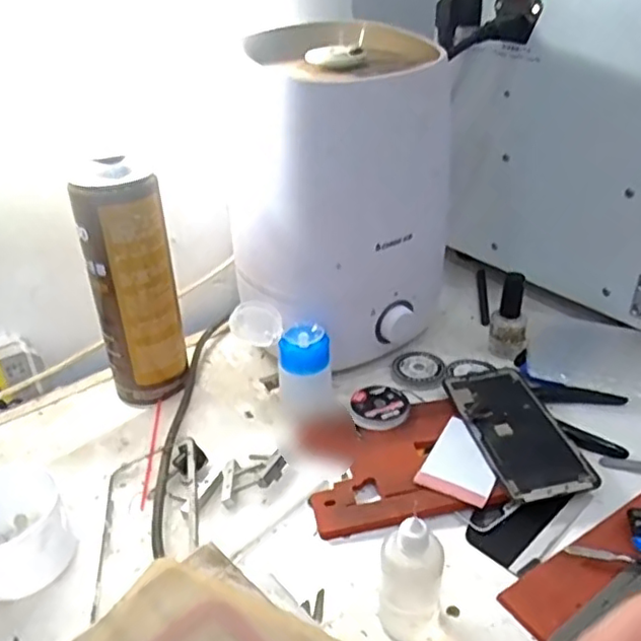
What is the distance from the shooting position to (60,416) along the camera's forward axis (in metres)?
0.540

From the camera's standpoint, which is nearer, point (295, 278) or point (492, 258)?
point (295, 278)

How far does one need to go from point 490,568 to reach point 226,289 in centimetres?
37.1

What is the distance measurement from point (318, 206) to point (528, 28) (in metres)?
0.263

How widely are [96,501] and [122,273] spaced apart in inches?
6.50

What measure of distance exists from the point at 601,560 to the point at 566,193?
0.333 m

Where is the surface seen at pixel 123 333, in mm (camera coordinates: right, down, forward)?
(-157, 10, 513)

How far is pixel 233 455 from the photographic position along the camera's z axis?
0.483m

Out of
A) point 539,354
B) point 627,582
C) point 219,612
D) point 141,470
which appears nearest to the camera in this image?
point 219,612

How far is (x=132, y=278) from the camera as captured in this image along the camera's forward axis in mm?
490

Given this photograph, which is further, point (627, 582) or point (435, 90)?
point (435, 90)

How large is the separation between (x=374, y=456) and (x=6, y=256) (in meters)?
0.336

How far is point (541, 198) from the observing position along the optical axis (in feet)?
2.012

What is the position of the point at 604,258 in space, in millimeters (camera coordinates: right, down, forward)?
(257, -56, 584)

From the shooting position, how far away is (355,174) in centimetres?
48.2

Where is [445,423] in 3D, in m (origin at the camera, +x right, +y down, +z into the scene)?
(0.097, 0.079, 0.498)

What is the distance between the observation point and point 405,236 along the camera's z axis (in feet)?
1.722

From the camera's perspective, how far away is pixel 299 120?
1.475 feet

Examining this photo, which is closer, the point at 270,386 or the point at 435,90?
the point at 435,90

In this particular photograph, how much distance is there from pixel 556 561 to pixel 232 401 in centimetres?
27.7

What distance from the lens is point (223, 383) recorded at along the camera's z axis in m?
0.567

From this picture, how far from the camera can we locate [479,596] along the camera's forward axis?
390 mm

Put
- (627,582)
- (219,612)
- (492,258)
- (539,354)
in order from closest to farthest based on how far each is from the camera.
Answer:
1. (219,612)
2. (627,582)
3. (539,354)
4. (492,258)
